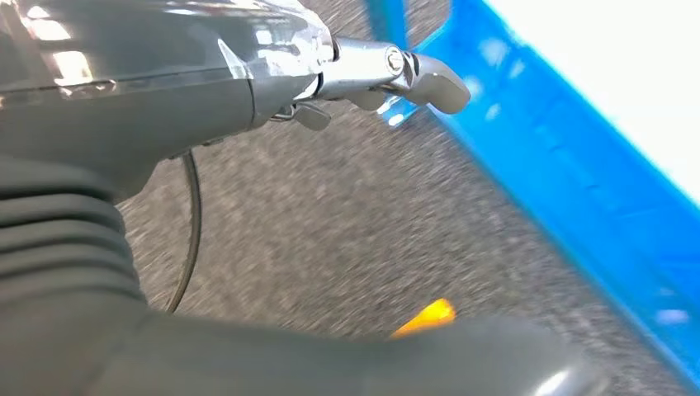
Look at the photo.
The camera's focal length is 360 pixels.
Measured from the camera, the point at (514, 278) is 27.0 in away.
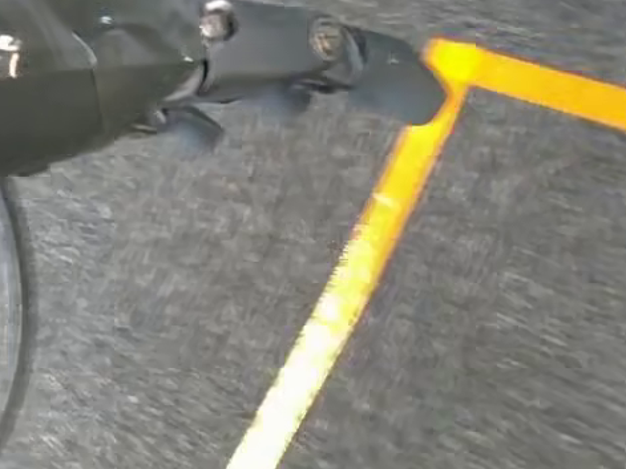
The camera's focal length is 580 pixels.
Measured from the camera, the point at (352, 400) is 26.1 in away.
